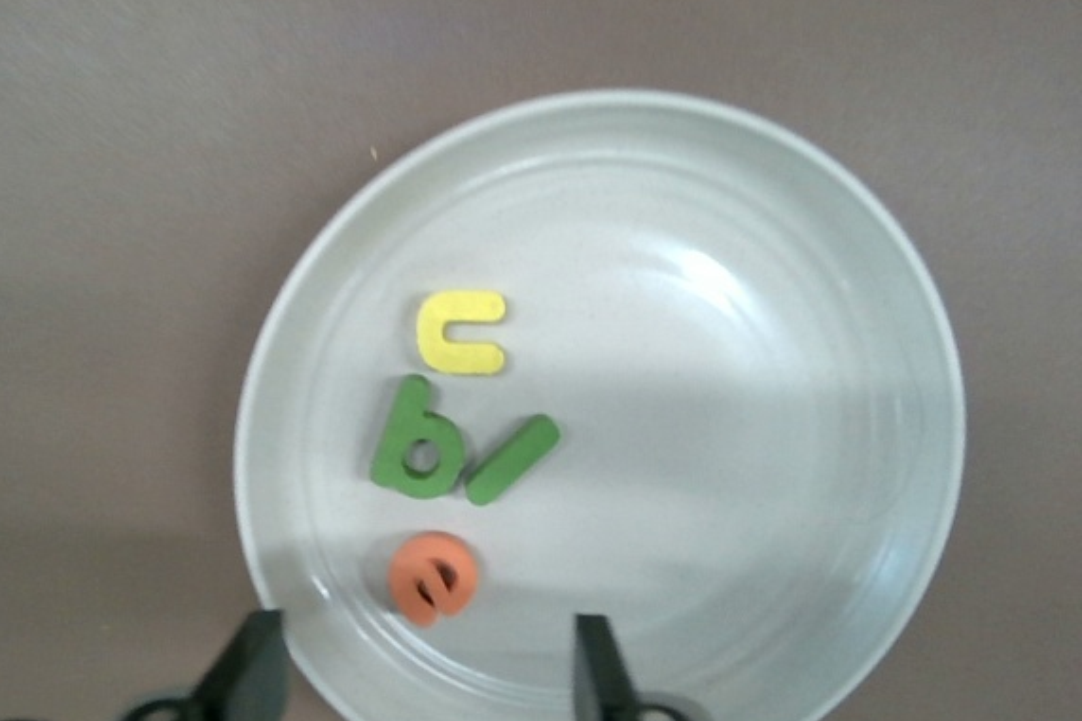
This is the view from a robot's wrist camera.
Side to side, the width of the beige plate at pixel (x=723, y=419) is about 7.8 in.
